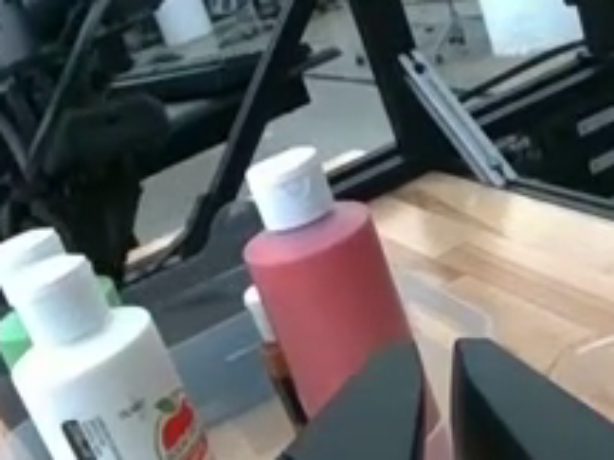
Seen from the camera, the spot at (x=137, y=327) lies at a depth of 0.312m.
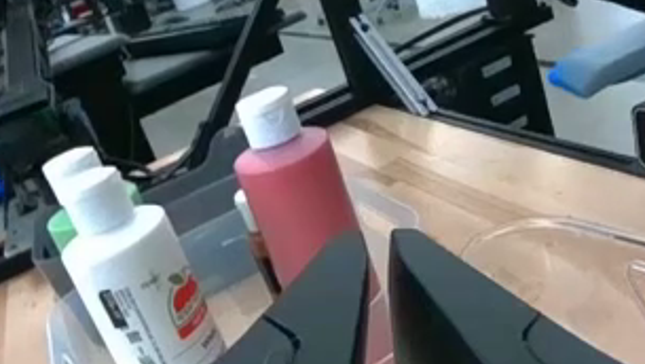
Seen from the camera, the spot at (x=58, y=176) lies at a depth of 0.320m.
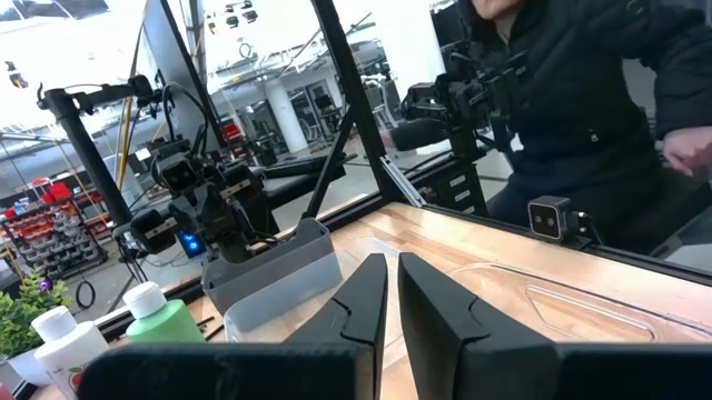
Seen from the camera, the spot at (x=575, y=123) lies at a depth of 0.772m.
